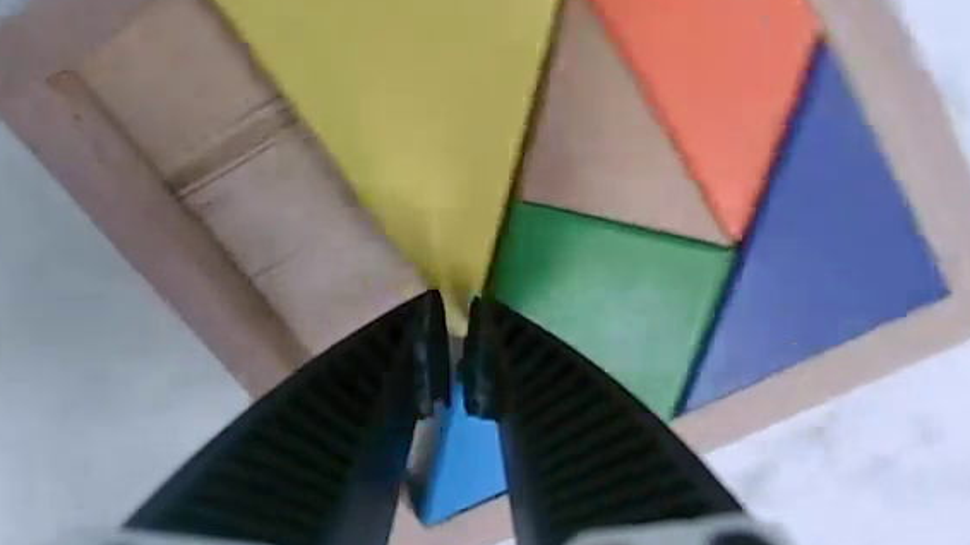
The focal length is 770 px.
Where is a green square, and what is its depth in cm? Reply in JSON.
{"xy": [614, 295], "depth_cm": 14.3}
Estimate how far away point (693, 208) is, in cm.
13.6
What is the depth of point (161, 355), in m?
0.150
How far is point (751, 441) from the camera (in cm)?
15.3
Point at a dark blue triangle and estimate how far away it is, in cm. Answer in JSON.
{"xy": [828, 240], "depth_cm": 13.7}
